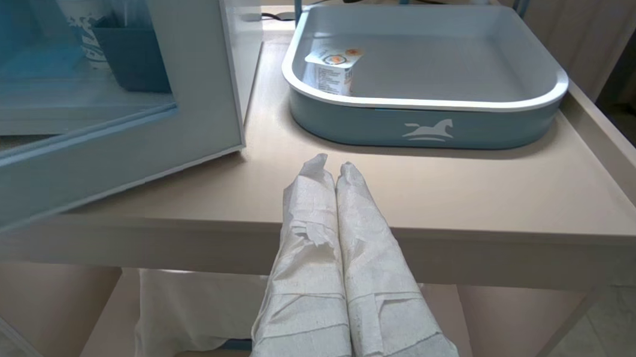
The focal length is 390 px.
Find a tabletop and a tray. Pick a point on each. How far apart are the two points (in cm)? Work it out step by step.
Tabletop: at (454, 193), depth ≈ 41.2 cm
Tray: at (423, 124), depth ≈ 44.6 cm
Offset in the image plane ≈ 8.4 cm
Depth offset = 44.6 − 41.2 = 3.4 cm
Distance = √(offset in the image plane² + depth offset²) = √(8.4² + 3.4²) = 9.1 cm
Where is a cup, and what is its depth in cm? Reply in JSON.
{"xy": [332, 71], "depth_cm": 49.2}
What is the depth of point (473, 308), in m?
0.81
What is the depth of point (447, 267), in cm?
42.6
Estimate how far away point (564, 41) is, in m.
0.91
